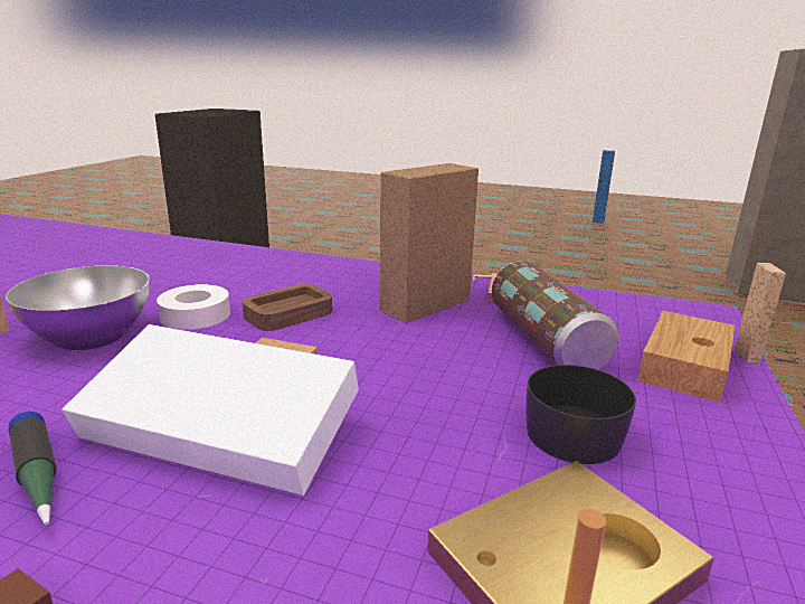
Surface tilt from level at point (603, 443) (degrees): 84
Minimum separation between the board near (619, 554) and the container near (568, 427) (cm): 1.5
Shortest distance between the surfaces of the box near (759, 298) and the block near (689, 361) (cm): 0.7
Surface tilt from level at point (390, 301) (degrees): 90
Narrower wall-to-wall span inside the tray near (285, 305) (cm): 3.5
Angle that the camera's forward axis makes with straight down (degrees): 68
